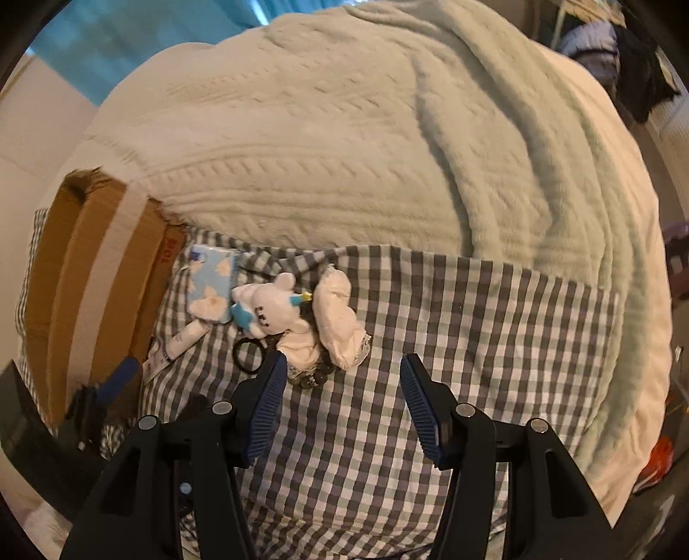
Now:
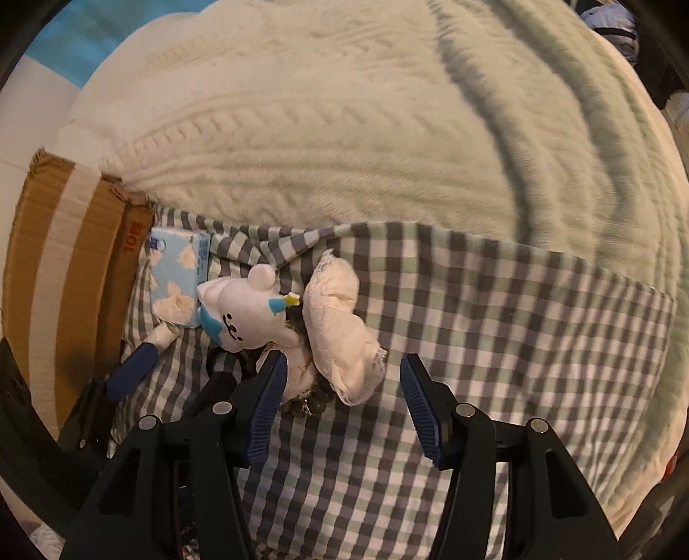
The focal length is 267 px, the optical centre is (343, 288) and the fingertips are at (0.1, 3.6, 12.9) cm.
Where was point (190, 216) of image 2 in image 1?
[223, 237]
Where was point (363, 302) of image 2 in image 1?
[354, 302]
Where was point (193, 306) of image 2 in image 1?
[226, 305]
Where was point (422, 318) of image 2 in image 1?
[395, 312]
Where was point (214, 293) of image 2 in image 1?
[249, 292]
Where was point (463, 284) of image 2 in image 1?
[423, 287]
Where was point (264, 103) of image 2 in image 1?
[284, 155]
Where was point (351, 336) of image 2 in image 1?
[345, 319]
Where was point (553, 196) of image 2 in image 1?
[491, 222]
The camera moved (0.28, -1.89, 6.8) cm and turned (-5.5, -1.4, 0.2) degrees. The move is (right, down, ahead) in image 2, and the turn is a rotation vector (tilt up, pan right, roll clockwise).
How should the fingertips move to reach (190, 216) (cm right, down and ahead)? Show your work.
Same point in image 1: (223, 237)
Lens distortion: too large to triangulate
Depth by eye ≈ 18.0 cm
Right of the camera ≈ -12.2 cm
Down from the camera ≈ -5.7 cm
From the fingertips = (right, down, depth) − fingertips = (-12.2, -5.7, 18.0) − (0.1, 3.6, 12.9) = (-12.3, -9.3, 5.1) cm
Between the fingers? no
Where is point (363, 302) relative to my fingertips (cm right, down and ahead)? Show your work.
Same point in image 1: (354, 302)
Lens distortion: small
Without the rotation = (354, 302) rotated by (5.5, 1.4, -0.2) degrees = (361, 276)
Parallax in y = 276 − 302 = -26 px
Pixels from centre = 276 − 288 = -12 px
Depth = (focal length × move down − pixels from centre × move ahead) ÷ parallax = (267 × (-1.89) − (-12) × 6.8) ÷ (-26) = (-504.63 − (-81.6)) ÷ (-26) = -423.03 ÷ (-26) = 16.3 cm
Right of the camera = (x − centre x) × depth ÷ focal length = (363 − 343) × 16.3 ÷ 267 = 1.2 cm
Down from the camera = (y − centre y) × depth ÷ focal length = (302 − 288) × 16.3 ÷ 267 = 0.9 cm
From the fingertips = (right, down, depth) − fingertips = (1.2, 0.9, 16.3) − (0.1, 3.6, 12.9) = (1.1, -2.7, 3.4) cm
Between the fingers? no
